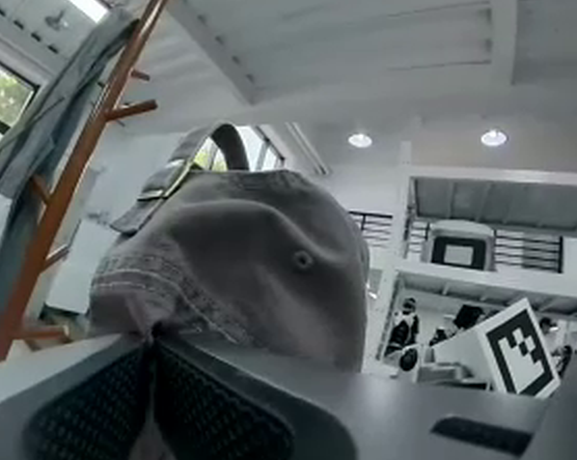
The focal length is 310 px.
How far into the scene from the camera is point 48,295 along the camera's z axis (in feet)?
8.804

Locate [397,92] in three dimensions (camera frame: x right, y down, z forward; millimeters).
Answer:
(844, -957, 2301)

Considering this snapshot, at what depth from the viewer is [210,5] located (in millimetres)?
1878

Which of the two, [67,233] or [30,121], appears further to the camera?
[67,233]

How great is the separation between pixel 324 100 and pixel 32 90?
331.6 centimetres

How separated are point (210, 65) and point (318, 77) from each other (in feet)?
3.016

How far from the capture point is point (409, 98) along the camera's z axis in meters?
2.281

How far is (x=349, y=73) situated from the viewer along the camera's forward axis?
2479 millimetres

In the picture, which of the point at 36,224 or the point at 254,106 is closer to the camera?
the point at 36,224

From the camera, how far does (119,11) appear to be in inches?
18.41

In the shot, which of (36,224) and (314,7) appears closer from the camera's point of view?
(36,224)

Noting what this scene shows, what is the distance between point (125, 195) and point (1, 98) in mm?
2051

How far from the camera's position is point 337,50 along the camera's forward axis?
7.356 feet

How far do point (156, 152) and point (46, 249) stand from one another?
4.215 metres

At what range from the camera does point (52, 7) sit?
1.806 m

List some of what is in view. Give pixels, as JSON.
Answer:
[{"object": "cap", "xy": [250, 266]}]

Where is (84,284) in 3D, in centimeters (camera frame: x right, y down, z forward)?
(-222.3, 71.7, 305.8)

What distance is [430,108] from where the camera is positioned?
2.353 m
